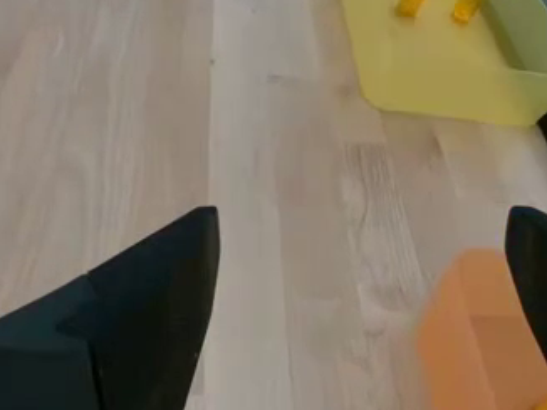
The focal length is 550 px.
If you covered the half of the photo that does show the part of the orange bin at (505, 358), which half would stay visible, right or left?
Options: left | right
left
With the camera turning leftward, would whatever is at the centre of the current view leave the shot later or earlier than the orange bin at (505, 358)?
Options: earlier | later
later
